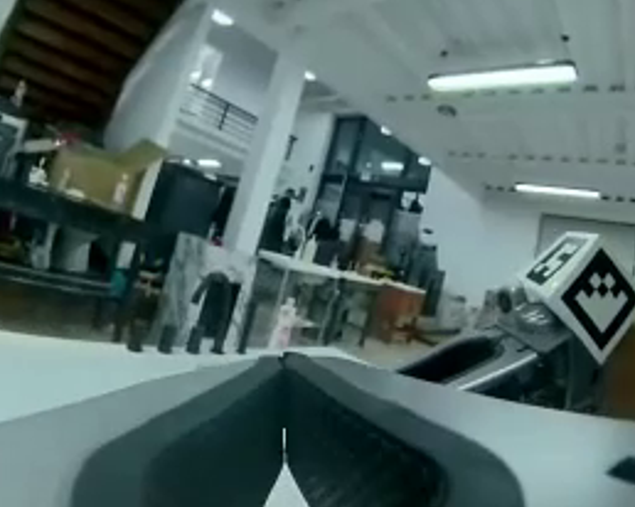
greater camera distance (point (52, 3), point (587, 1)): point (52, 3)
point (151, 67) depth from viewpoint: 3.0 m
depth reading for point (262, 30): 2.8 m
dist point (52, 3) to point (306, 254): 3.5 m
